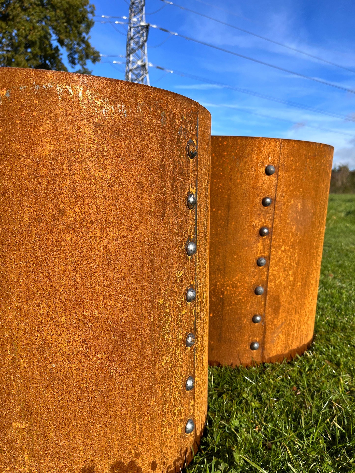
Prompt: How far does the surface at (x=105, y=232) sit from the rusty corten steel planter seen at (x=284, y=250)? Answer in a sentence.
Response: The actual distance between the rusty corten steel planter seen at (x=284, y=250) and the surface at (x=105, y=232) is close to 51.9 cm.

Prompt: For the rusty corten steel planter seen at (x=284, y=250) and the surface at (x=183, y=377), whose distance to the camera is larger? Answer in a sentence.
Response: Of the rusty corten steel planter seen at (x=284, y=250) and the surface at (x=183, y=377), the one farther from the camera is the rusty corten steel planter seen at (x=284, y=250).

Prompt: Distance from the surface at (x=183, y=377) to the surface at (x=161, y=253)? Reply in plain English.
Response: Straight-line distance, the surface at (x=161, y=253) to the surface at (x=183, y=377): 19.2 cm.

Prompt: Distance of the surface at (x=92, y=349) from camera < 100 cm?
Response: yes

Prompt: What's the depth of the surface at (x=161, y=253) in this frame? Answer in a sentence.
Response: Looking through the camera, the surface at (x=161, y=253) is about 64.0 cm away.

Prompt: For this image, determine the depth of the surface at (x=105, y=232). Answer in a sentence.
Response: From the lens, the surface at (x=105, y=232) is about 59.3 cm away.

